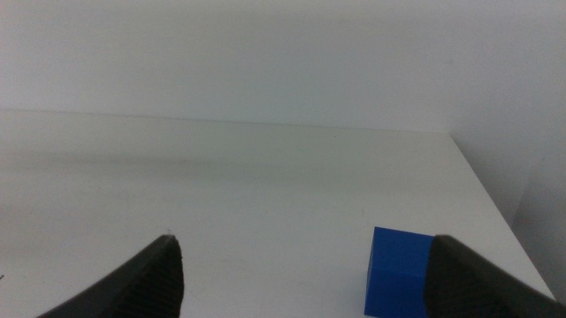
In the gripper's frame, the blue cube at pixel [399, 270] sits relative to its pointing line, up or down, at 96 mm down.
